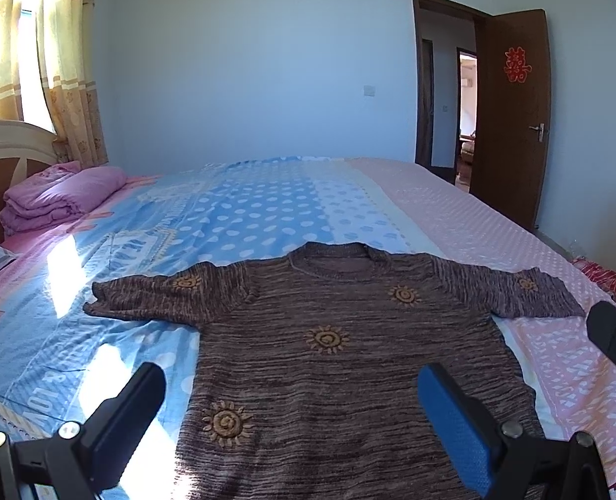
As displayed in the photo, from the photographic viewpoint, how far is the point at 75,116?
4.100ft

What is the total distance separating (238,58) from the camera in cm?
199.5

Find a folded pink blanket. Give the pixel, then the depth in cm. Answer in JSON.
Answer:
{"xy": [61, 194], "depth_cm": 87.0}

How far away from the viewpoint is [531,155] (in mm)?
1907

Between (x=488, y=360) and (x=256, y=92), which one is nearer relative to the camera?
(x=488, y=360)

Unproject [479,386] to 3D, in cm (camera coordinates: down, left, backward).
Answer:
(15.2, -20.2, -28.5)

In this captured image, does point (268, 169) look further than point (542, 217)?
No

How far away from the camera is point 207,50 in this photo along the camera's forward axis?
1.930 meters

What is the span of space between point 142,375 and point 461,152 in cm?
512.9

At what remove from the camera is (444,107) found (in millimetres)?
3780

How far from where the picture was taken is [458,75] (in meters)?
3.564

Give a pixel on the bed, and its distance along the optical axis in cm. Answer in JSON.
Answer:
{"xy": [259, 209], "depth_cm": 82.4}

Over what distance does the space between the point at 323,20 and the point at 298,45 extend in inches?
12.47

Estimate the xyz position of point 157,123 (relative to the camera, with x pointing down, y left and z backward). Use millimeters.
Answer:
(-1073, 1204, -2115)

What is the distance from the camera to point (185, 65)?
6.412ft

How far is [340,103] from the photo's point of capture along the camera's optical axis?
2233 mm

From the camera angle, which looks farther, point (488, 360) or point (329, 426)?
point (488, 360)

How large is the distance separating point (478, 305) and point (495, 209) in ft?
8.678

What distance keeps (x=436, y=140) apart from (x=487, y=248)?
4.039 m

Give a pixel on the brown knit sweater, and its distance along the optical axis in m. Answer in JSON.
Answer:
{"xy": [338, 387], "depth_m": 0.300}
